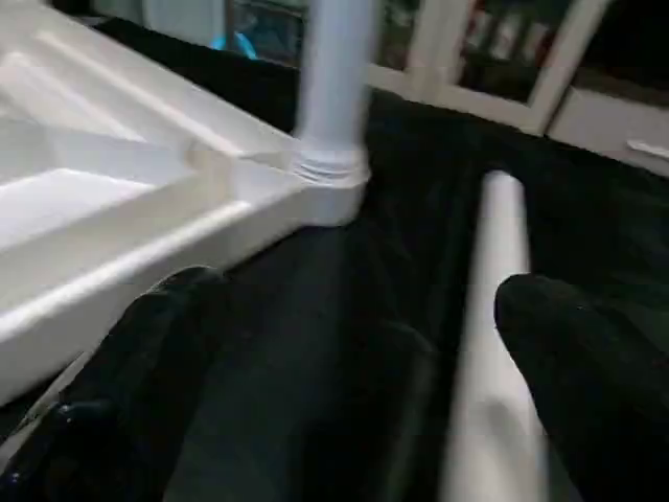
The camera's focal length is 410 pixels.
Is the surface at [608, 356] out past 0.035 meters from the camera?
yep
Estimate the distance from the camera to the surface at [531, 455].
It's about 0.145 meters away.
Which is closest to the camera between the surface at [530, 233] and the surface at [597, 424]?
The surface at [597, 424], I think.
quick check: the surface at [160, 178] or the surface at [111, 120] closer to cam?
The nearer one is the surface at [160, 178].
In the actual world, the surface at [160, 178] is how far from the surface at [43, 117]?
The distance is about 0.134 meters.
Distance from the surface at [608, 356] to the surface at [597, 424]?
My estimate is 0.011 meters.
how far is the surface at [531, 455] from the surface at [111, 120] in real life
Looks like 0.374 meters.
